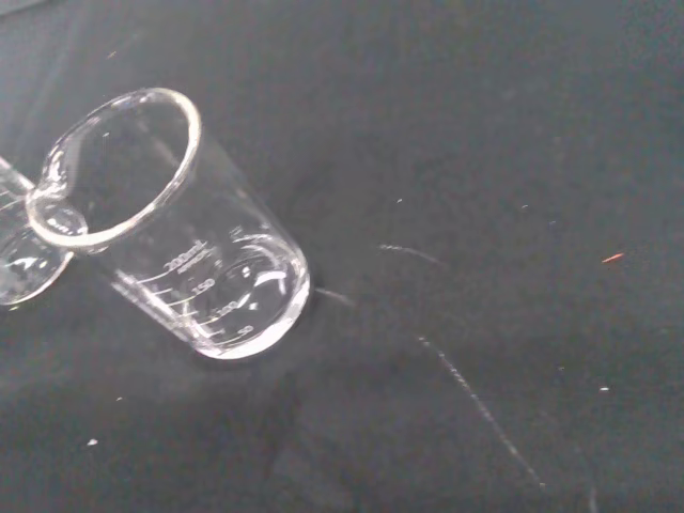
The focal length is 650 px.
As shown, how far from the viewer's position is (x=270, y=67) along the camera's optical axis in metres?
0.38

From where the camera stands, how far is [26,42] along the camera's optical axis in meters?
0.52

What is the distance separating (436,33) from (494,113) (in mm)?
71

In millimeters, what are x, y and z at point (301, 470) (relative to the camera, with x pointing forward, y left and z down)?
(241, 16, 78)

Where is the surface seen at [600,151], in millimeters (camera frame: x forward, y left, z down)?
(269, -105, -44)

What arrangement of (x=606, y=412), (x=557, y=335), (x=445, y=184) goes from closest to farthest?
1. (x=606, y=412)
2. (x=557, y=335)
3. (x=445, y=184)

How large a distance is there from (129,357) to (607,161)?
22.5 cm

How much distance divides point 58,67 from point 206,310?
32.0 cm

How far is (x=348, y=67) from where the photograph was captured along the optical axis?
1.174 ft

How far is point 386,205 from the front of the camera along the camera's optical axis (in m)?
0.29

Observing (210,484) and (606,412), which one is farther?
(210,484)

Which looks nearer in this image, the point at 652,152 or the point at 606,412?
the point at 606,412

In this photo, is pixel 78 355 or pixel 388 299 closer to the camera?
pixel 388 299

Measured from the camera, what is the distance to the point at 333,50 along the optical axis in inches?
14.58

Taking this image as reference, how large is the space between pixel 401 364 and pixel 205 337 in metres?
0.08

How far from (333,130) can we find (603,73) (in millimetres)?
128

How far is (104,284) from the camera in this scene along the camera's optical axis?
0.34 m

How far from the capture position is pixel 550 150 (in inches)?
10.97

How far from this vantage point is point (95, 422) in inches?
11.39

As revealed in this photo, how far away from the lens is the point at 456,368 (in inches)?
9.47

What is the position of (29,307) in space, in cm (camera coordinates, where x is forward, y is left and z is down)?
(34.8, 16.6, 2.6)

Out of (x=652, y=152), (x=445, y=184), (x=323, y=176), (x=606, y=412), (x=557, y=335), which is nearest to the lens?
(x=606, y=412)

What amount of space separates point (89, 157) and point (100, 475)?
0.13 metres
